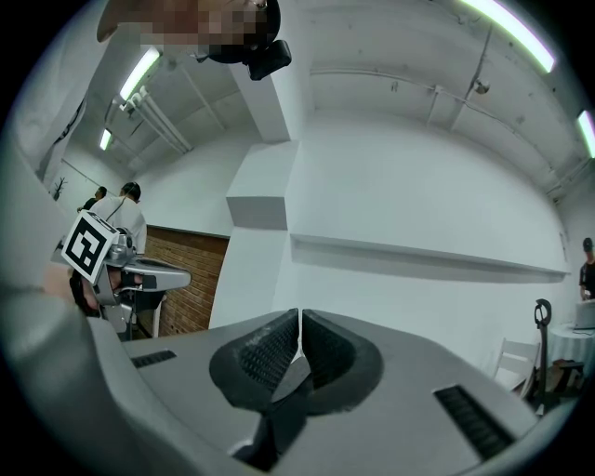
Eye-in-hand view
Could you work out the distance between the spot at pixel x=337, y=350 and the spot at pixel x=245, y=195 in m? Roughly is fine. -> 0.95 m
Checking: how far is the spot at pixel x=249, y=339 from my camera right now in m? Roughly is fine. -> 0.06 m
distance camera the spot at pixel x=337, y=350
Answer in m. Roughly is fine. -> 0.07 m
